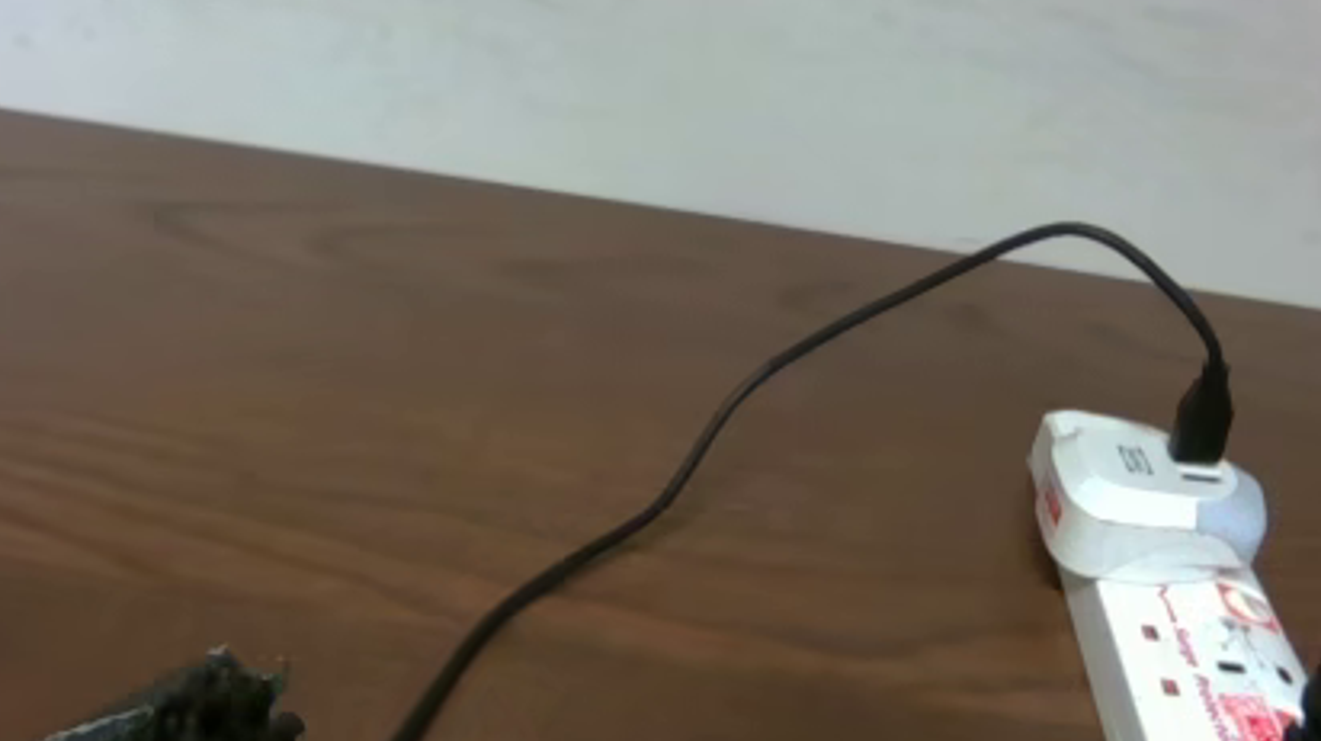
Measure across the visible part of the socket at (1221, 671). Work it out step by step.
Actual size ≈ 6.4 cm
Endpoints: (1095, 701), (1298, 653)
Apparent size = √((1298 − 1095)² + (701 − 653)²) = 209 px
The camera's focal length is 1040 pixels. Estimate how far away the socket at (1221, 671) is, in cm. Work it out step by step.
Depth = focal length × actual size ÷ apparent size = 1040 × 6.4 ÷ 209 = 31.8 cm
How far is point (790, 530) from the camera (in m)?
0.379
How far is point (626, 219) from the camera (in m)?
0.598
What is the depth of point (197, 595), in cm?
32.0
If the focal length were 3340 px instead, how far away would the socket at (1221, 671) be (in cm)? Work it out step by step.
Depth = focal length × actual size ÷ apparent size = 3340 × 6.4 ÷ 209 = 102.3 cm
